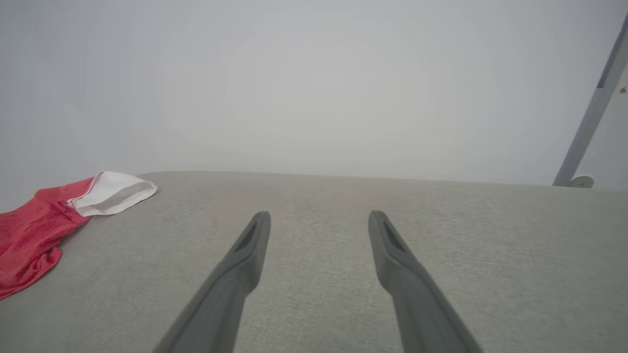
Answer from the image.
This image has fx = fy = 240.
Tell me the distance from the camera to the spot at pixel [291, 316]. (in inches)
Answer: Around 8.8 inches
Tell me if the spot at pixel [53, 298] is farther away than the spot at pixel [503, 72].
Answer: No
Which object lies further away from the lens, the spot at pixel [277, 217] or the spot at pixel [396, 266]?
Answer: The spot at pixel [277, 217]
What's the depth of the spot at pixel [82, 309] in this frame (inches)?
Answer: Around 10.6 inches
How far apart are the spot at pixel [53, 298] and the spot at pixel [291, 316] in real space, point to point (inches)?
Answer: Around 12.6 inches
Depth estimate for the spot at pixel [151, 333], please. (in inches)
Answer: Around 9.2 inches
how far between the spot at pixel [396, 266] and the spot at pixel [277, 217]
(in inches)
Answer: Around 10.9 inches
Work out how far the spot at pixel [151, 333] is from the spot at pixel [82, 309]. (in inches)
Answer: Around 4.5 inches
